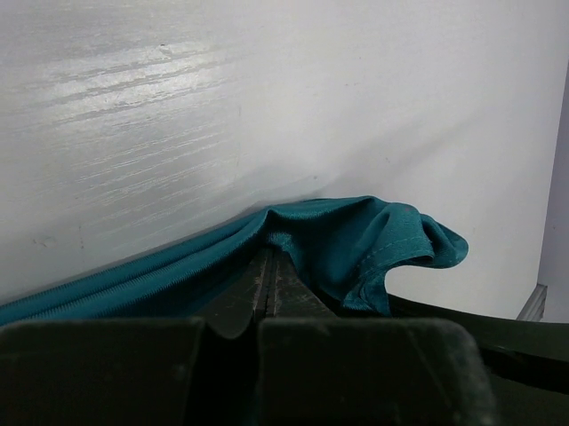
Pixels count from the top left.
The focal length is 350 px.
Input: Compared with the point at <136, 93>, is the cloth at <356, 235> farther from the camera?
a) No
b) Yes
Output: b
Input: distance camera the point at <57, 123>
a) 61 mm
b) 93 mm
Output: b
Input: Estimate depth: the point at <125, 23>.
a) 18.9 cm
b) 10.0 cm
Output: b
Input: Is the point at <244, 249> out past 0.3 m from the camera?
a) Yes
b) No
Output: b
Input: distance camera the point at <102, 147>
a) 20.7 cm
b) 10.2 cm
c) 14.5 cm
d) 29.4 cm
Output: b
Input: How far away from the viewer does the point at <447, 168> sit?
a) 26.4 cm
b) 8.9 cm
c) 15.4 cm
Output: a
